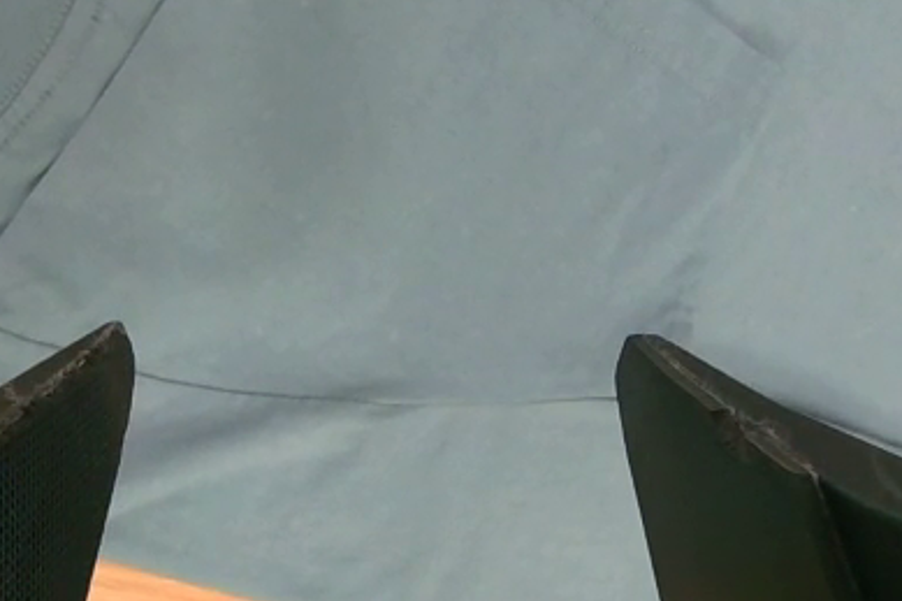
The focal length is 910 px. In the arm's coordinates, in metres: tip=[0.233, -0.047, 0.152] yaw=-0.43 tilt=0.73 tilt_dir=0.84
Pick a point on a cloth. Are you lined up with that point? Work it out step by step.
Cloth: pixel (451, 33)
Spot straight below the gripper: (269, 212)
Gap right in the picture ~ 0.056 m
Gap up in the picture ~ 0.054 m
Picture right, in the arm's axes = (cos(yaw), sin(yaw)) = (cos(-0.43), sin(-0.43)) = (0.909, -0.417)
Picture up, in the arm's axes = (-sin(yaw), cos(yaw)) = (0.417, 0.909)
Move = gap right * picture right + gap up * picture up = 0.056 * (0.909, -0.417) + 0.054 * (0.417, 0.909) = (0.073, 0.026) m
Target = tip + move = (0.233, -0.047) + (0.073, 0.026) = (0.306, -0.021) m
Distance to move = sqrt(0.073**2 + 0.026**2) = 0.077 m
Lined up (within 0.02 m)? 0.077 >= 0.02, so no
